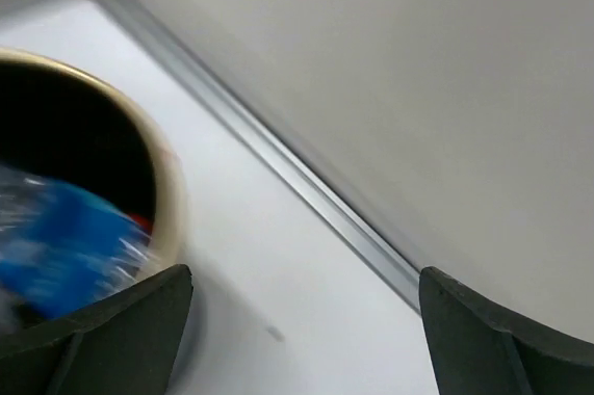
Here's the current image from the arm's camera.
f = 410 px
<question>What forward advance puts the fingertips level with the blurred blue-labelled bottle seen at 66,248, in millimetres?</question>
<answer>The blurred blue-labelled bottle seen at 66,248 is 76 mm ahead.</answer>
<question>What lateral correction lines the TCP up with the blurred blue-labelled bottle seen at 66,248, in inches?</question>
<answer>Looks like 6.4 in left.</answer>
